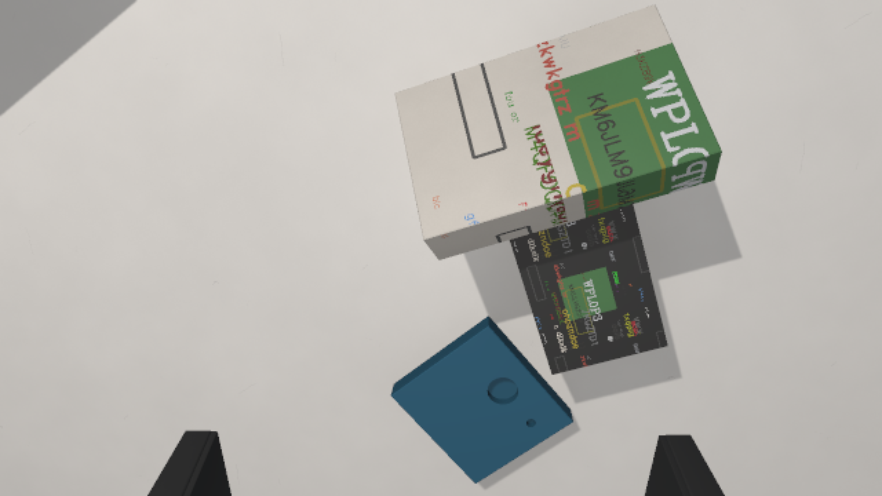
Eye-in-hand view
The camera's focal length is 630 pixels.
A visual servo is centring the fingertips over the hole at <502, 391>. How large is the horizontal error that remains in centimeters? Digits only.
13

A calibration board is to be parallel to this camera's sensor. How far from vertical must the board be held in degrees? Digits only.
70

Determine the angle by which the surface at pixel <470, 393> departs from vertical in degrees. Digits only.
90

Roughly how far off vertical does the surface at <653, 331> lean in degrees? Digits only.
90

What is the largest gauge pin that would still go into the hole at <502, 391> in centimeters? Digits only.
2

